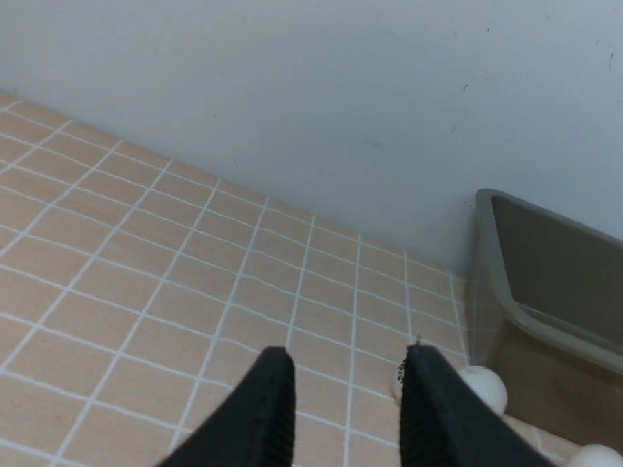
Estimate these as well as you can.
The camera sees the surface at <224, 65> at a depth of 55.6 cm.
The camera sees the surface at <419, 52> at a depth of 53.1 cm.
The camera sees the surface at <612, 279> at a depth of 57.7 cm.
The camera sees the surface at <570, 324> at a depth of 59.4 cm.
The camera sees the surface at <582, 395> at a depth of 41.6 cm.
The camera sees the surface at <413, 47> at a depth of 52.9 cm.
